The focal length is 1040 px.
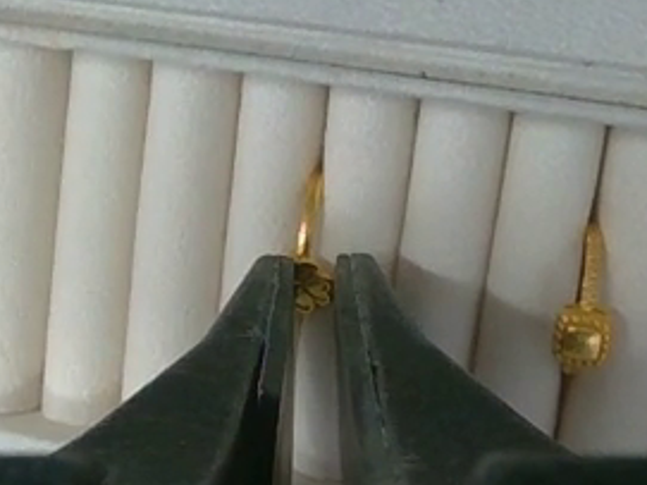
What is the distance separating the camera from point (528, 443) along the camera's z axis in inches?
3.27

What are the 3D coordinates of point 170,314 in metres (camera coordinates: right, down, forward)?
(-0.023, 0.011, 0.159)

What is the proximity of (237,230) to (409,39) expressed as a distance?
41mm

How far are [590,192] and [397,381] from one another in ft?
0.200

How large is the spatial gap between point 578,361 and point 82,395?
0.248 ft

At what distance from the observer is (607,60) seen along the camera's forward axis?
12.9cm

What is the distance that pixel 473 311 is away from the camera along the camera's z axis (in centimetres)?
15.0

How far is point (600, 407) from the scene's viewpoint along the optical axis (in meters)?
0.148

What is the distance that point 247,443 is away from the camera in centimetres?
8.5

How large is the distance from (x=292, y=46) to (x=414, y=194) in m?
0.028

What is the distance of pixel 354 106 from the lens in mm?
149

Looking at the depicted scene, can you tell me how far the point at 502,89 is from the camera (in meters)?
0.134

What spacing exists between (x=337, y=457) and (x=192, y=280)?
0.111 ft

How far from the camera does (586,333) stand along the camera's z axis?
0.470ft

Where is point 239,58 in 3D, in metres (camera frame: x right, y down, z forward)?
(-0.011, -0.025, 0.140)

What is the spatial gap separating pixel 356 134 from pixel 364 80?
14 millimetres

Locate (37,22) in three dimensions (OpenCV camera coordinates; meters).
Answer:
(-0.041, -0.032, 0.147)

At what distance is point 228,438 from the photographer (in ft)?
0.273
